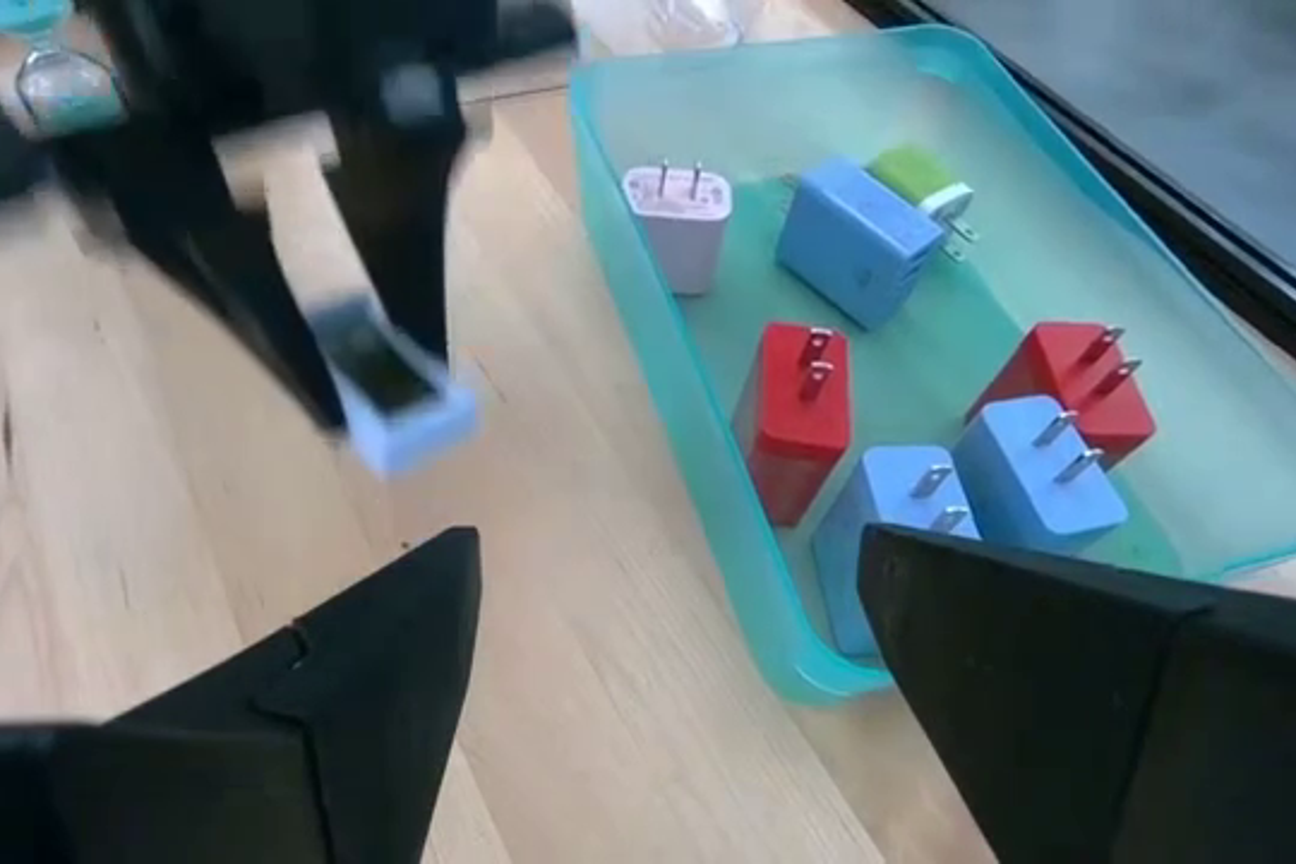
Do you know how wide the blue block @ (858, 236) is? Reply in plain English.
Around 5.9 cm across.
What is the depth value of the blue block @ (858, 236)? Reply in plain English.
That's 30.5 cm.
